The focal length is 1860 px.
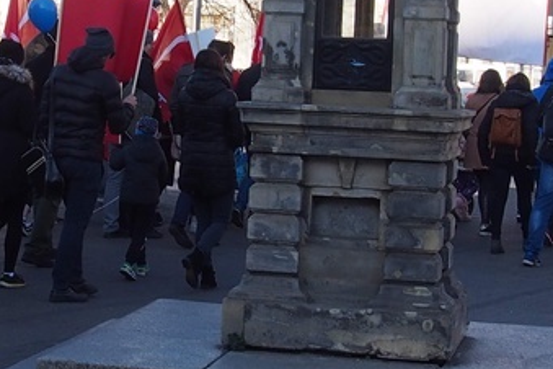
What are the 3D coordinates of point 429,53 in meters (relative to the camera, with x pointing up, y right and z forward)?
(0.61, 0.71, 8.72)

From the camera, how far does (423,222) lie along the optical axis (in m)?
8.67

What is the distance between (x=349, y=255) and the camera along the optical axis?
28.8 feet

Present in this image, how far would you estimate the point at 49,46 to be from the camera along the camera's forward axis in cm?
1607

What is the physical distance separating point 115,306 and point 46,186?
0.92m

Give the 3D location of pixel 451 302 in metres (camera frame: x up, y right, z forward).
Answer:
(-0.55, 0.81, 8.80)

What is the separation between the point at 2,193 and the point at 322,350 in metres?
4.47

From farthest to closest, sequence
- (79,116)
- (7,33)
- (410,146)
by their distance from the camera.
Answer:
(7,33) → (79,116) → (410,146)

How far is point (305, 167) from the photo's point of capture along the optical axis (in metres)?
8.77

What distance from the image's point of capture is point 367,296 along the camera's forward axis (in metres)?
8.78

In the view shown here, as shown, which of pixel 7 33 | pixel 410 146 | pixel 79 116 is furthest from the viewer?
pixel 7 33

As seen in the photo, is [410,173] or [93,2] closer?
[410,173]

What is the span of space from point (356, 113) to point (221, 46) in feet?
26.4

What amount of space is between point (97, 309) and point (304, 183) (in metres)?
3.68

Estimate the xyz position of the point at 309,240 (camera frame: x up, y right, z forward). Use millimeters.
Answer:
(-265, 153, 8834)

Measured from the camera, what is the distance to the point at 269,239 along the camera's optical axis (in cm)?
878

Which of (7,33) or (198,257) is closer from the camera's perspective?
(198,257)

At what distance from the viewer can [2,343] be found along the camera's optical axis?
34.8ft

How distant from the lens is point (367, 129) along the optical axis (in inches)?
340

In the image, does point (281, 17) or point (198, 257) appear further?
point (198, 257)

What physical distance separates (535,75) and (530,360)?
207 ft

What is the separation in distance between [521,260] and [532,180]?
1455 mm

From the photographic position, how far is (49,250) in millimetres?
14467
